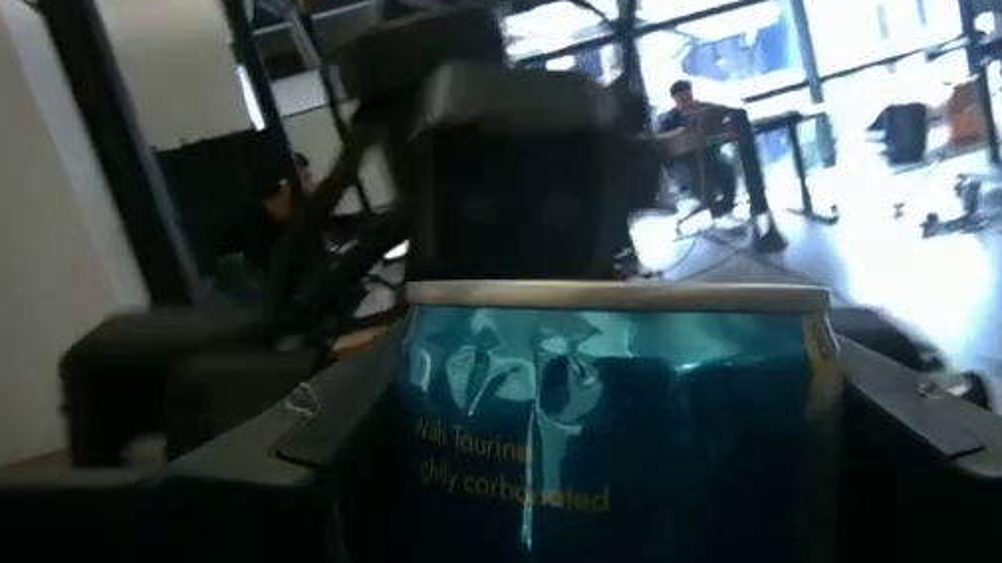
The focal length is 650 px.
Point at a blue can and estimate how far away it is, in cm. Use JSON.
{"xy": [624, 403], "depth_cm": 6.6}
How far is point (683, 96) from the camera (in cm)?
423.7
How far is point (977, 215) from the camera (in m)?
3.495
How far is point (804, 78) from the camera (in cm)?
417.2
